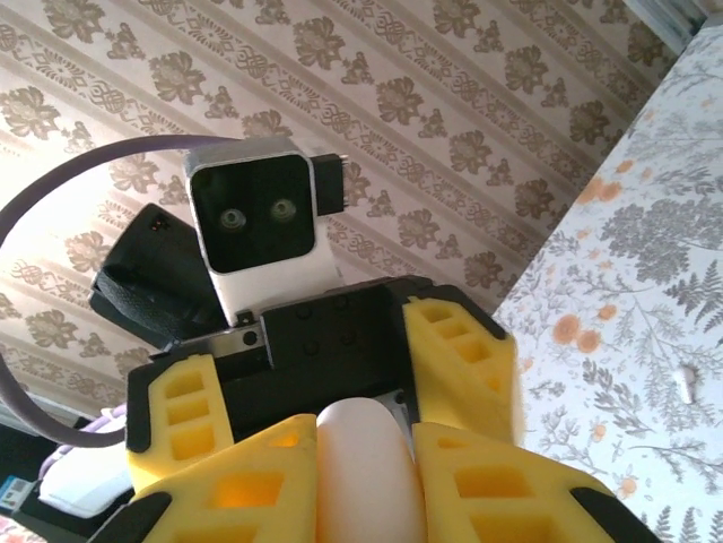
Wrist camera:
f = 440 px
Find how much deeper the spot at pixel <680, 232> is than the spot at pixel <564, 498> in this image.
(A) 0.235 meters
(B) 0.408 meters
(C) 0.136 meters
(B)
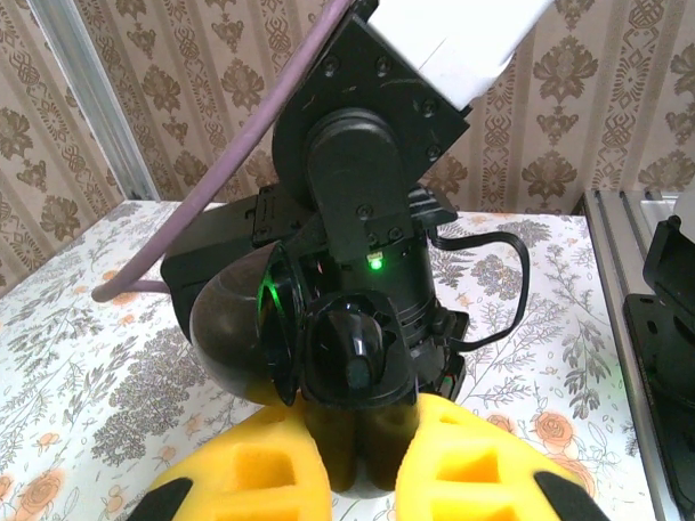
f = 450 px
Find how much deeper the spot at pixel <198, 409> is than the spot at pixel <306, 499> in this image.
(A) 0.207 meters
(B) 0.331 meters
(B)
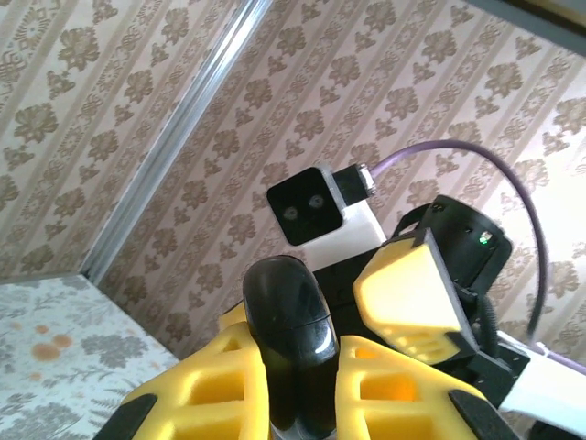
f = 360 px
Find how much deeper the spot at pixel <218, 281> is than the spot at pixel <511, 262> in this image.
(A) 0.131 meters
(B) 0.090 meters
(C) 0.062 meters
(D) 0.189 meters
(A)
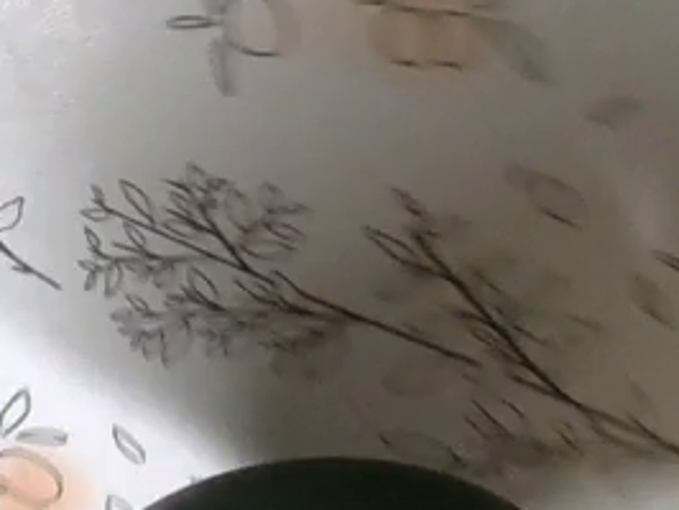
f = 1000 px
Find how much deeper the spot at pixel <93, 429> is than the spot at pixel <583, 233> in this image.
(A) 0.180 meters
(B) 0.020 meters
(C) 0.087 meters
(D) 0.042 meters
(B)
